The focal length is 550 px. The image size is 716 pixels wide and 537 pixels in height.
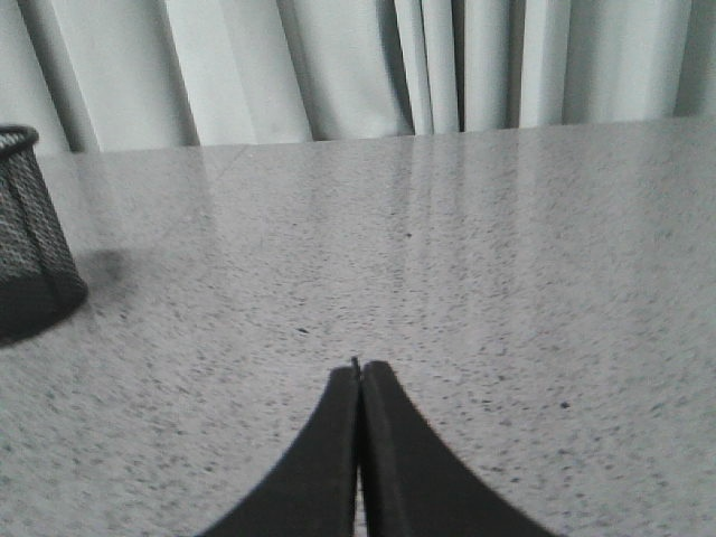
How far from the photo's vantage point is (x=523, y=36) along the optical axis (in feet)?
1.899

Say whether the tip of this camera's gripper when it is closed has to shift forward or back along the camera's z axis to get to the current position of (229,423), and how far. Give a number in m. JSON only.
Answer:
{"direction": "forward", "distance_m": 0.108}

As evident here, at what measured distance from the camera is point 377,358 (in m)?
0.254

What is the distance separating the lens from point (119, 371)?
26.2 centimetres

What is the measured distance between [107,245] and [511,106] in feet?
1.455

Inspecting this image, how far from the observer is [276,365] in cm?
25.6

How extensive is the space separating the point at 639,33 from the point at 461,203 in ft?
0.960

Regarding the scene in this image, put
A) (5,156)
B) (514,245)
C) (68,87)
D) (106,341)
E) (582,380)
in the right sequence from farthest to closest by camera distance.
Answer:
1. (68,87)
2. (514,245)
3. (106,341)
4. (5,156)
5. (582,380)

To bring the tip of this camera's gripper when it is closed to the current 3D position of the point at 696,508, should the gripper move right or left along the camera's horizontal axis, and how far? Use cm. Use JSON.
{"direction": "right", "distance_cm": 10.4}

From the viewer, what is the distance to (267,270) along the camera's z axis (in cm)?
34.3

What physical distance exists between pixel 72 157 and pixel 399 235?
448 millimetres

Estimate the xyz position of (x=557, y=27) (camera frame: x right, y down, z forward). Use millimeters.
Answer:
(197, -231, 557)

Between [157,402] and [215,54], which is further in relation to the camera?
[215,54]

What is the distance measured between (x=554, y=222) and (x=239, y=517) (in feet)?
1.117

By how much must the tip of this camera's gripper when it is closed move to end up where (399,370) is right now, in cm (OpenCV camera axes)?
(1.6, 1.9, 12.8)

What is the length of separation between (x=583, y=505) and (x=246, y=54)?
52.3 cm

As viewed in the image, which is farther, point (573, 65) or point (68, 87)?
point (68, 87)

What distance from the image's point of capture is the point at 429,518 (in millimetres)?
63

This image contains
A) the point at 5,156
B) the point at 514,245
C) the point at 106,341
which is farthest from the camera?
the point at 514,245

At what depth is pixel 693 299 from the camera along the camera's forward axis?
274 mm

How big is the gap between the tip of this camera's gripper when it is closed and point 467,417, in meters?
0.111

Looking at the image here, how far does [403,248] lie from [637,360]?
15.6cm

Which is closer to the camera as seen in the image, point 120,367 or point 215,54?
point 120,367

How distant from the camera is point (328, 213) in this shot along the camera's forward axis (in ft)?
1.377

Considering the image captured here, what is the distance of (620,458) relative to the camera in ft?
0.634

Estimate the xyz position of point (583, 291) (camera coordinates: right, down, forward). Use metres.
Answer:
(0.116, 0.018, 0.290)

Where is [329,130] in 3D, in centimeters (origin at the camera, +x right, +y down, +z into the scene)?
(-3.9, -14.8, 64.2)
